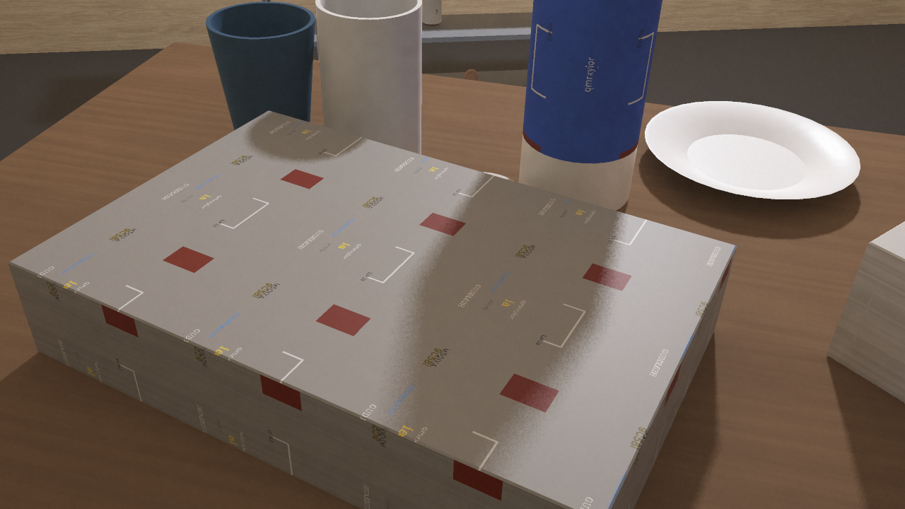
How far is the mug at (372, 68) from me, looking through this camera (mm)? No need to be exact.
About 537 millimeters.
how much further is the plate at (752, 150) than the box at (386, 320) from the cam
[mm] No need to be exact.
About 254 millimeters.
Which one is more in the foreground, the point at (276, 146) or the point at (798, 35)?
The point at (276, 146).
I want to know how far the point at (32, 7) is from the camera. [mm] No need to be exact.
About 2865 millimeters.
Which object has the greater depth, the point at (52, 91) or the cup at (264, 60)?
The point at (52, 91).
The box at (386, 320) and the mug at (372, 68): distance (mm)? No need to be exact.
About 223 millimeters.
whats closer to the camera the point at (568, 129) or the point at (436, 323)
The point at (436, 323).
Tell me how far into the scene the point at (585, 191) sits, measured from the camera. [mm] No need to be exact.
About 540 millimeters.
